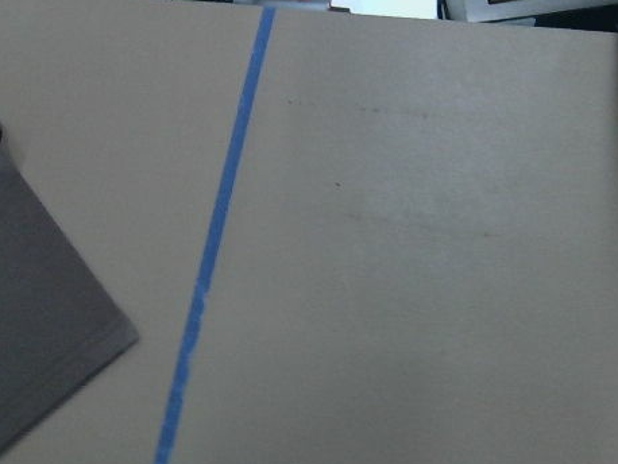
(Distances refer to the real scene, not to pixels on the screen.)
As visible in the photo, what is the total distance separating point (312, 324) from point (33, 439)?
0.613 ft

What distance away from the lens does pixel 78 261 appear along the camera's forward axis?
0.416 meters

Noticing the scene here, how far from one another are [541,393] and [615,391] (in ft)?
0.135

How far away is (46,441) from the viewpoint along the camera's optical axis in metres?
0.378

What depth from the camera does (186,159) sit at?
435mm

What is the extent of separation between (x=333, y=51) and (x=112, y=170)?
0.181 metres

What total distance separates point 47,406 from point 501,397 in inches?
10.87

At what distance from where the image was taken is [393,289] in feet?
1.290

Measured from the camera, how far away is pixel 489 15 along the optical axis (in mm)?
497

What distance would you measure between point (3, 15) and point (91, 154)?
6.16 inches

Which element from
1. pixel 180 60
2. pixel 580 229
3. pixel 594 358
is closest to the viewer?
pixel 594 358

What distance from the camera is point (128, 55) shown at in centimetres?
46.8

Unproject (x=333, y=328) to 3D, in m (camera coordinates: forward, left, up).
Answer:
(0.388, -0.015, -0.060)

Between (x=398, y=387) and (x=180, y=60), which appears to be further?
(x=180, y=60)

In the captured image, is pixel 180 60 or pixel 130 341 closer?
pixel 130 341

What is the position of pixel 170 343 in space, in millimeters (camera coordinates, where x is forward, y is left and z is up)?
(392, 88, -71)

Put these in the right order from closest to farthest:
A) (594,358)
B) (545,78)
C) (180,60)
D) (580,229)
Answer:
(594,358) → (580,229) → (545,78) → (180,60)

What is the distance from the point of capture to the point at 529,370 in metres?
0.371

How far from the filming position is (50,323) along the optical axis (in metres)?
0.403

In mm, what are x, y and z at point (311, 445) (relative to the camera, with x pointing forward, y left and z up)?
(366, -1, -125)

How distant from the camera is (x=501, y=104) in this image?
43.0cm

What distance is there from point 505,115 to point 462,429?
208 millimetres
